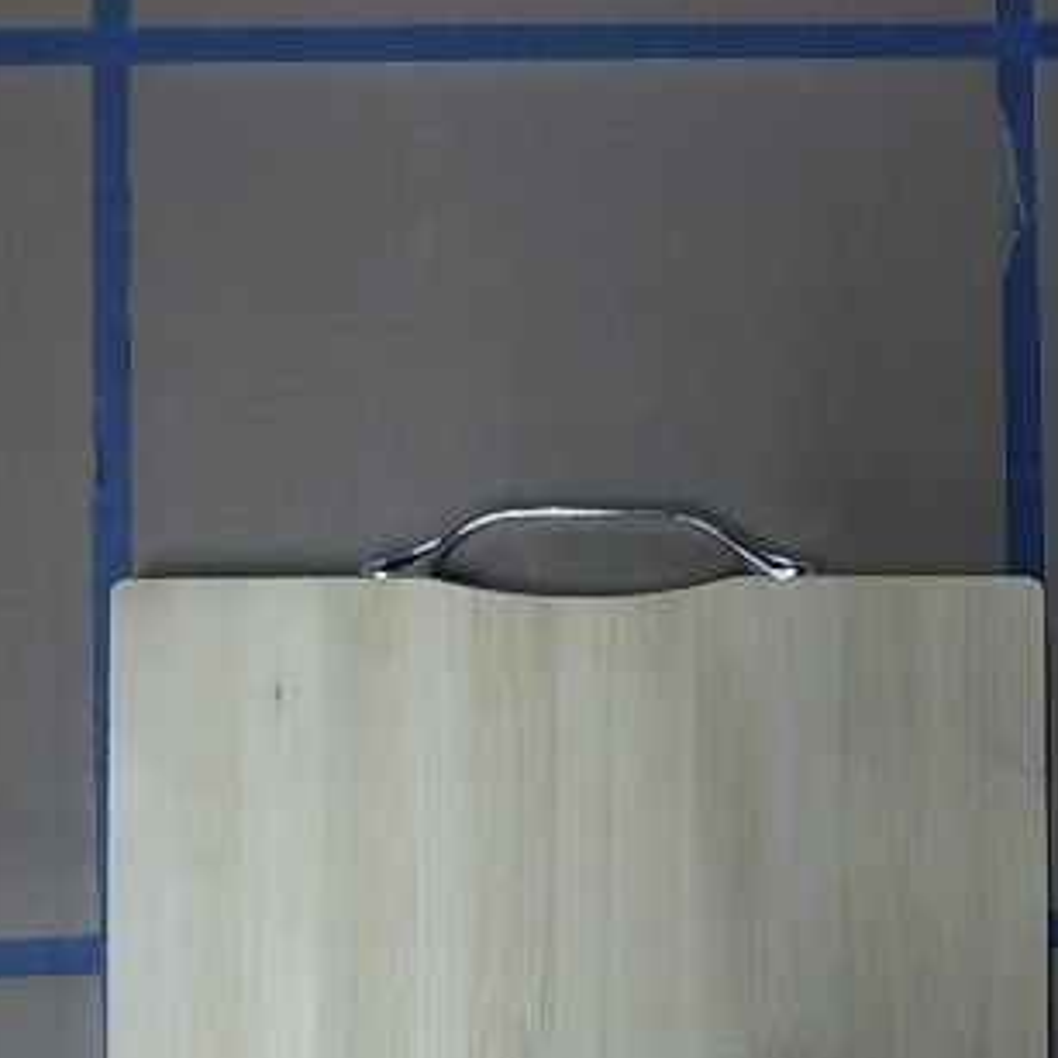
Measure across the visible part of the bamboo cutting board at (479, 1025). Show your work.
Real size ≈ 24.2 cm
Endpoints: (108, 1025), (1042, 1025)
Size in pixels = 1042 - 108 = 934 px
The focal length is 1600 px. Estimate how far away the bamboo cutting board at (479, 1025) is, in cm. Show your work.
Depth = focal length × real size / size in pixels = 1600 × 24.2 / 934 = 41.5 cm
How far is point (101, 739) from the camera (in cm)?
42.5
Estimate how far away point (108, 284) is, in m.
0.426
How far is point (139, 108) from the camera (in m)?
0.427
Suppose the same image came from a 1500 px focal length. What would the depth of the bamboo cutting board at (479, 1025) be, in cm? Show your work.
Depth = focal length × real size / size in pixels = 1500 × 24.2 / 934 = 38.9 cm
